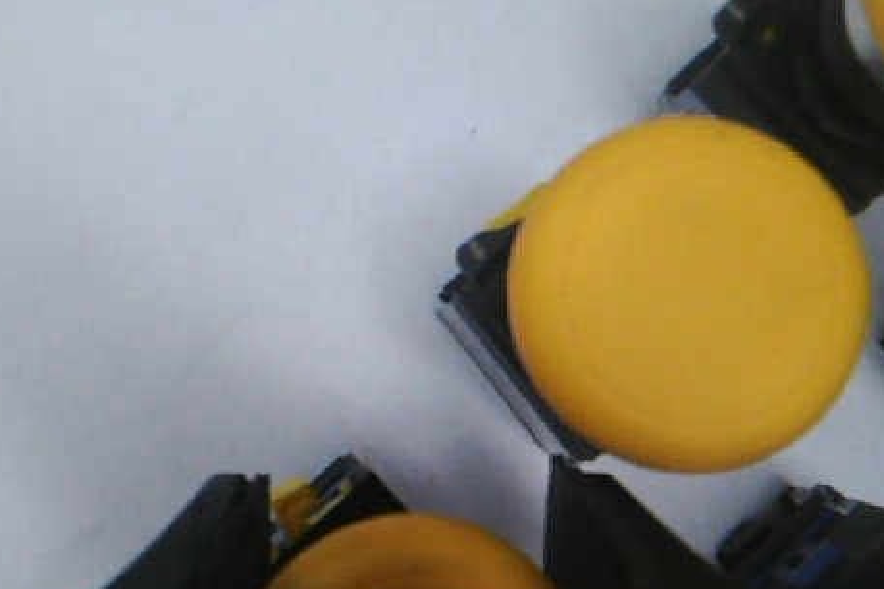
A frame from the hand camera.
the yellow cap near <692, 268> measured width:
4 cm
